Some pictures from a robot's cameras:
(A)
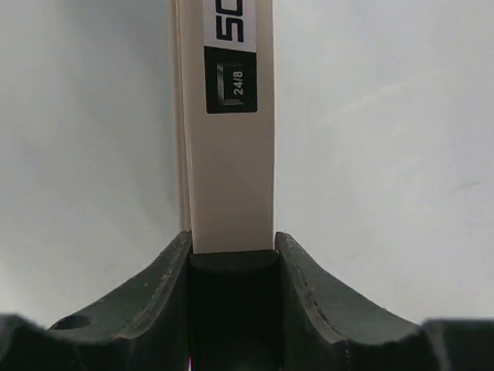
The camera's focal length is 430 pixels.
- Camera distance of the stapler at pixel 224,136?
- ~12.0 cm
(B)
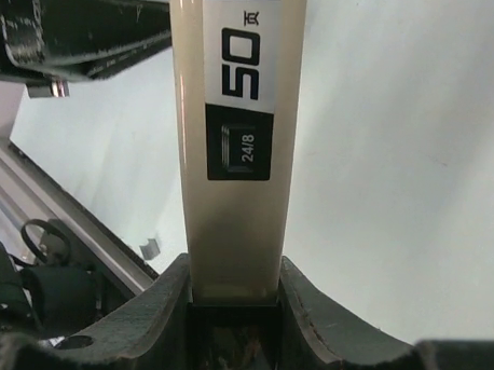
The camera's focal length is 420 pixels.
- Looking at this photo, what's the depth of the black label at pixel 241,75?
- ~9.3 cm
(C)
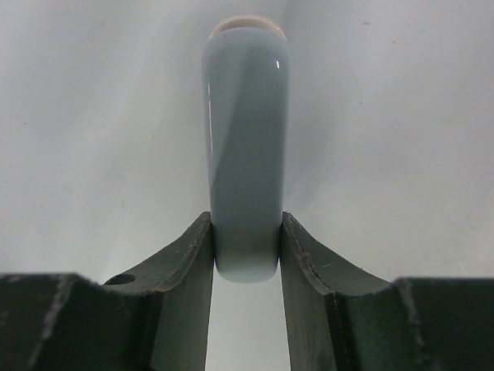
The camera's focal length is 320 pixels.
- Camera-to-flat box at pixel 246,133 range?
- ~11.0 cm
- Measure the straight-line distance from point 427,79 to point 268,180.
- ~9.9 cm
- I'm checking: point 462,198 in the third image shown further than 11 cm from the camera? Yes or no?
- yes
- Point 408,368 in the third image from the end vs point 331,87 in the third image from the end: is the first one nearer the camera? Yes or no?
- yes
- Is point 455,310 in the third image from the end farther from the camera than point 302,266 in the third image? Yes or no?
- yes
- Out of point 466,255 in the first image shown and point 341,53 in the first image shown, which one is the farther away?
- point 466,255 in the first image shown
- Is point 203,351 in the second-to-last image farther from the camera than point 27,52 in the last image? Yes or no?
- no
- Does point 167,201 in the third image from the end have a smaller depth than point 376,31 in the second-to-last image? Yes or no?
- yes
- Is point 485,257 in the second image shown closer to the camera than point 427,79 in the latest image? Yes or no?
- no
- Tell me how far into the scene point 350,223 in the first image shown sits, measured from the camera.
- ~20.5 cm
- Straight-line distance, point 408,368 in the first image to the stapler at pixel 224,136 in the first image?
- ~8.5 cm
